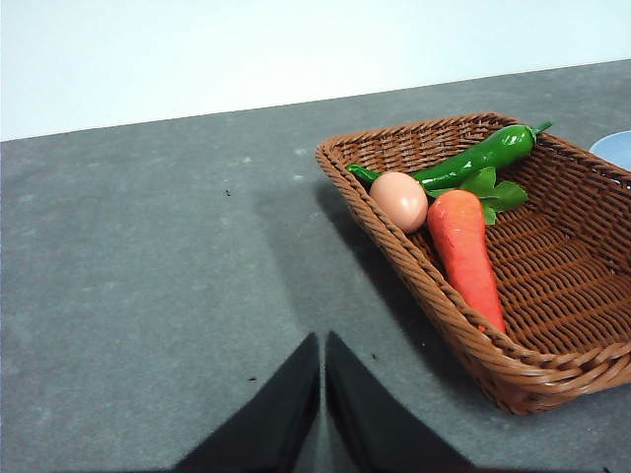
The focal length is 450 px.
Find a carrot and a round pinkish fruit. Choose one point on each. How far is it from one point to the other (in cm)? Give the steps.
Carrot: pixel (467, 256), depth ≈ 28.3 cm
Round pinkish fruit: pixel (398, 200), depth ≈ 34.4 cm
Gap across the image ≈ 5.2 cm
Depth gap = 34.4 - 28.3 = 6.1 cm
Straight-line distance = √(gap across the image² + depth gap²) = √(5.2² + 6.1²) = 8.0 cm
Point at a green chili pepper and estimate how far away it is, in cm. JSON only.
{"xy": [474, 159], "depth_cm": 39.1}
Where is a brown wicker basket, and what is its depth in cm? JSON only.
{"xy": [552, 346], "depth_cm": 25.7}
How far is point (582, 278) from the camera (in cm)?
30.6
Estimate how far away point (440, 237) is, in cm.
31.1
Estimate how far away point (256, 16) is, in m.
0.645
